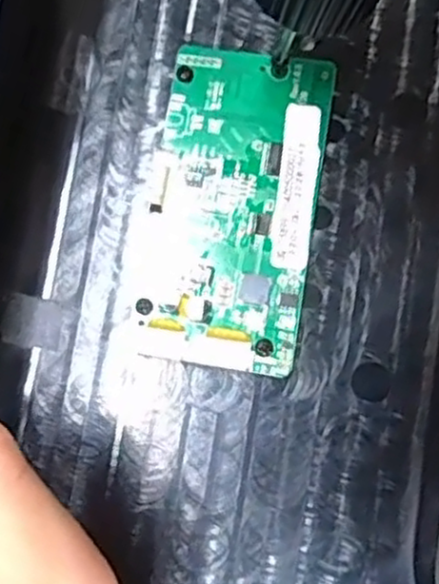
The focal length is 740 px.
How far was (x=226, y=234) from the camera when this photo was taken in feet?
0.715

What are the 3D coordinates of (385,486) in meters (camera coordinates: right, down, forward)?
(0.046, 0.055, 0.211)

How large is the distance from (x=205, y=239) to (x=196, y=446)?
0.199ft

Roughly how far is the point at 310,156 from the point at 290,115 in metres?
0.014

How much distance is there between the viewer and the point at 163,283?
0.217 m

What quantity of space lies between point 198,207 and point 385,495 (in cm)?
9.8

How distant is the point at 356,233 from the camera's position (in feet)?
0.737

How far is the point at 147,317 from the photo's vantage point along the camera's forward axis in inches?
8.45

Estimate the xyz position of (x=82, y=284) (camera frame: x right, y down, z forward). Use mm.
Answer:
(-42, -2, 222)

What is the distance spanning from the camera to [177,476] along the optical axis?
8.37 inches

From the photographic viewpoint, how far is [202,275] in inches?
8.50

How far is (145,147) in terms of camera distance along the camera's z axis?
226 mm

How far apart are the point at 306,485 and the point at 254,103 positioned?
11.3 centimetres

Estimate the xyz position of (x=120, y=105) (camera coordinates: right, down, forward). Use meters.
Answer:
(-0.031, -0.058, 0.229)

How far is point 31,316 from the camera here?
0.220 m

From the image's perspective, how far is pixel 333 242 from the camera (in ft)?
0.736

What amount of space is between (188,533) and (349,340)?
0.238 feet

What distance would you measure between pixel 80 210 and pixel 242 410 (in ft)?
0.256
